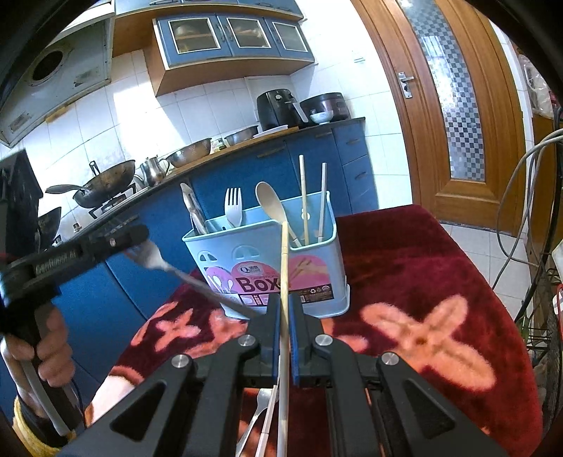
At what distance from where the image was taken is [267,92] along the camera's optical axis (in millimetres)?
1026

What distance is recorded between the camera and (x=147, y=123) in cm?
88.7

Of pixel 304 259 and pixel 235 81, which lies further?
pixel 235 81

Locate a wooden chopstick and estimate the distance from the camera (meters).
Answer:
(284,266), 0.136 meters

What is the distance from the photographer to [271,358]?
0.235 feet

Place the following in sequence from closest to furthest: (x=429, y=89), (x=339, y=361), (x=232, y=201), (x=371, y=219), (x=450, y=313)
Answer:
(x=339, y=361), (x=450, y=313), (x=232, y=201), (x=371, y=219), (x=429, y=89)

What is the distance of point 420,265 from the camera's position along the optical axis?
0.273 m

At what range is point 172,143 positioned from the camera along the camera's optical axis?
1015 millimetres

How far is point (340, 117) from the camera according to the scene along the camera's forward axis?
1197 mm

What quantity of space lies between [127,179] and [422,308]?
993 mm

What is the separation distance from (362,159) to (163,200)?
4.180 ft

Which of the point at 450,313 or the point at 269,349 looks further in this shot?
the point at 450,313

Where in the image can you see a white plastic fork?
(233, 207)

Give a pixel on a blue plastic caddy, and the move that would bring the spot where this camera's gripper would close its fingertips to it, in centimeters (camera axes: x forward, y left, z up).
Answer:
(267, 266), offset (10.8, 1.8, 1.2)

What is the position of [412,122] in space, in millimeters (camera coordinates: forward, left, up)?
(1025, -827, 778)

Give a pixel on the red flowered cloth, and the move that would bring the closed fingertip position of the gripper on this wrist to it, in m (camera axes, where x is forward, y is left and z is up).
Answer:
[422,266], offset (0.140, -0.205, 0.003)

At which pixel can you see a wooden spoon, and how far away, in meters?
[272,207], 0.259 meters

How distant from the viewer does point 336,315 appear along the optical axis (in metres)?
0.255

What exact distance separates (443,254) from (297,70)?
1787 millimetres

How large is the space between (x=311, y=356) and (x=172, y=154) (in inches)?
36.32

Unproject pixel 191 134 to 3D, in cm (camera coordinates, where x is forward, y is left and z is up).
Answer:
(107.4, 53.6, 64.9)

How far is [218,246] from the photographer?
0.246 metres
